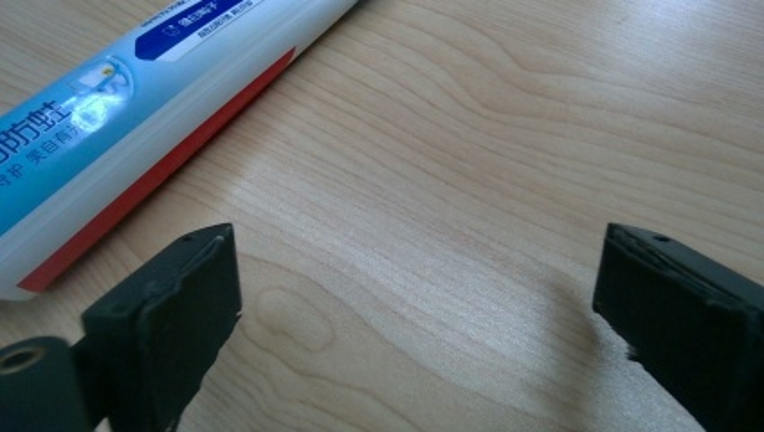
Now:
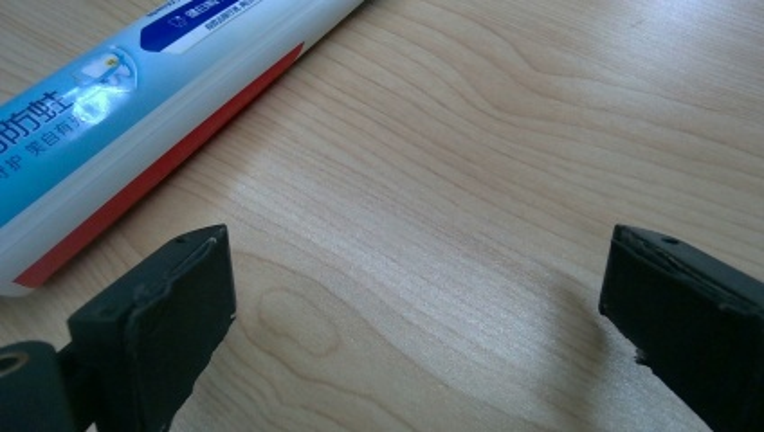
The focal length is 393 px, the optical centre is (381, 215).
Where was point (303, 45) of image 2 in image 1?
[294, 50]
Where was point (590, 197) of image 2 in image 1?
[577, 191]
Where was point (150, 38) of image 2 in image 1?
[145, 47]
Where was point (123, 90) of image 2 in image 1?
[119, 99]
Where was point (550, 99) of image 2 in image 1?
[537, 97]
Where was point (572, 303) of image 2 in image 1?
[561, 294]
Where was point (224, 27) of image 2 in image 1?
[217, 35]
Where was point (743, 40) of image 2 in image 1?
[725, 34]
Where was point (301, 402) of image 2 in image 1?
[298, 396]
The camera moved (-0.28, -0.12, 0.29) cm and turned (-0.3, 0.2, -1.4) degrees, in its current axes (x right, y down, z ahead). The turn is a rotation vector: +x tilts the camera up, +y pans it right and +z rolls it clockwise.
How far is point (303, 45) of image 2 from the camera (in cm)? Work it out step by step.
Match in image 1: (294, 50)
Lens distortion: small
Without the rotation = (294, 50) rotated by (0.3, -0.2, 1.4) degrees = (296, 45)
Disparity in x = 296 − 303 = -7 px, too small to triangulate
Estimated depth ≈ 14.2 cm
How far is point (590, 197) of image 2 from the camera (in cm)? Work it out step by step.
Match in image 1: (577, 191)
Lens distortion: small
Without the rotation = (577, 191) rotated by (0.3, -0.2, 1.4) degrees = (576, 194)
Disparity in x = 576 − 590 = -14 px
Pixels from centre = 576 − 381 = 195 px
Depth = (focal length × move right − pixels from centre × move ahead) ÷ disparity = (393 × (-0.28) − 195 × 0.29) ÷ (-14) = (-110.04 − 56.55) ÷ (-14) = -166.59 ÷ (-14) = 11.9 cm
